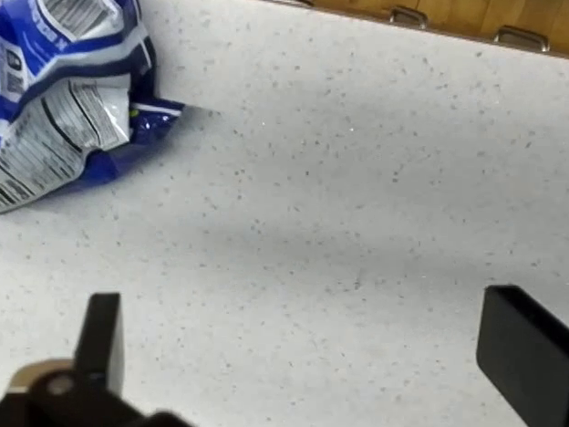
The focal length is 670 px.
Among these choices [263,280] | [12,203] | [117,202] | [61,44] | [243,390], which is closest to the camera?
[61,44]

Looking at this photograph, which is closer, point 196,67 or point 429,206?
point 196,67

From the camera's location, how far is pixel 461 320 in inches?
16.70

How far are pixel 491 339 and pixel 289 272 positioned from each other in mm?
237

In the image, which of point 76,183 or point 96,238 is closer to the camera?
point 76,183

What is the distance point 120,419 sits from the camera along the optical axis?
9.9 cm

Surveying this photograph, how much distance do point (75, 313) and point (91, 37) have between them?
0.182 m

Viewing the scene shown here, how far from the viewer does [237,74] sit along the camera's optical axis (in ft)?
1.164

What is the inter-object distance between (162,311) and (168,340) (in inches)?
0.84

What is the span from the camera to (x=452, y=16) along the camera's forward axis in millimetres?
1228

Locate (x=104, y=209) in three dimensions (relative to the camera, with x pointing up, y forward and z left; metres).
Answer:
(0.003, 0.374, 0.104)

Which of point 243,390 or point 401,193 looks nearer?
point 401,193

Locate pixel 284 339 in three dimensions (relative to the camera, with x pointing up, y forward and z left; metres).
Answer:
(-0.079, 0.418, 0.001)

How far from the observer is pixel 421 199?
0.392 m

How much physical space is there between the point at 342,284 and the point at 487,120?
0.393 feet

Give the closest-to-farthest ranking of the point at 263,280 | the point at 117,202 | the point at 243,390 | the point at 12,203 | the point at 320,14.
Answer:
the point at 12,203, the point at 320,14, the point at 117,202, the point at 263,280, the point at 243,390

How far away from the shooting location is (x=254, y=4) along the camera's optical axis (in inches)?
13.54

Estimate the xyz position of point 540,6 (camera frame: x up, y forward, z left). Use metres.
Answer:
(0.350, 1.237, -0.427)

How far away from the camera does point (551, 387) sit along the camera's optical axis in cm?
14.1

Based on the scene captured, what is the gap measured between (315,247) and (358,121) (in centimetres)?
7.7

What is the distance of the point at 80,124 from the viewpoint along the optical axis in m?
0.324

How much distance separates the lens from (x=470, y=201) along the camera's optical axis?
395 mm

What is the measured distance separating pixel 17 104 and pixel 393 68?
19.2 centimetres
